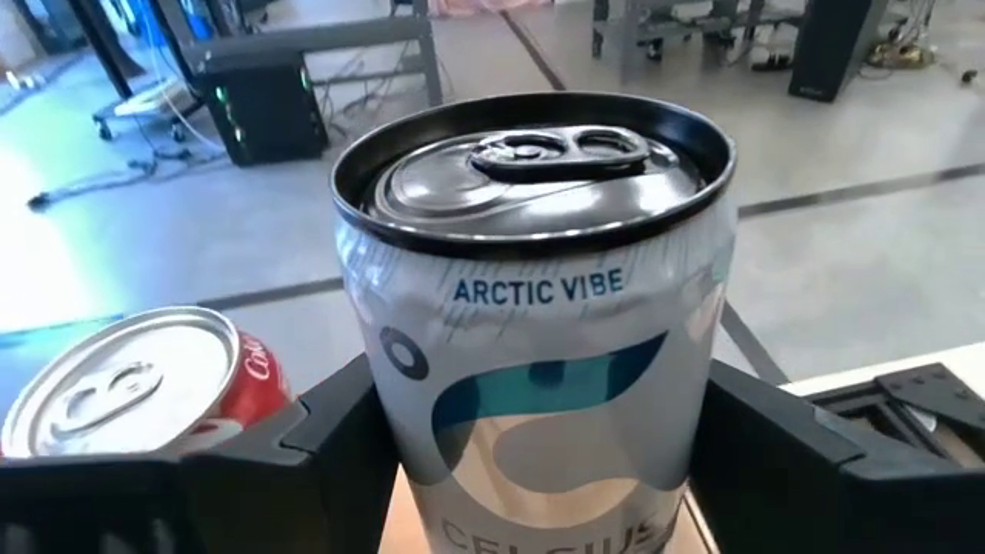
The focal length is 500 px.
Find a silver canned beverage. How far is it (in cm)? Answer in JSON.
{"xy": [534, 240], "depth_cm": 5.6}
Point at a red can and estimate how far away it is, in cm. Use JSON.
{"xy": [170, 382], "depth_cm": 13.0}
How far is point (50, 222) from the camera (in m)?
2.35
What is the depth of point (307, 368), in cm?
158.8
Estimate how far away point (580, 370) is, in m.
0.06
